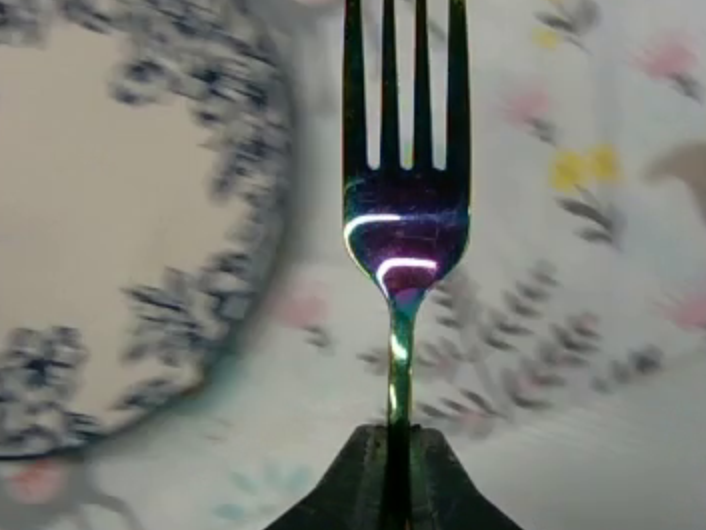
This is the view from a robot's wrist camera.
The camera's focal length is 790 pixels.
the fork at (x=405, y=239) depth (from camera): 14.1cm.
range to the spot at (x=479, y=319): 27.4cm.
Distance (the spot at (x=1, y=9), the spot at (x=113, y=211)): 10.2cm.
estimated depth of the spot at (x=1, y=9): 33.5cm.
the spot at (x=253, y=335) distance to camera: 28.9cm.
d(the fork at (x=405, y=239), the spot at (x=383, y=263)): 0.6cm.
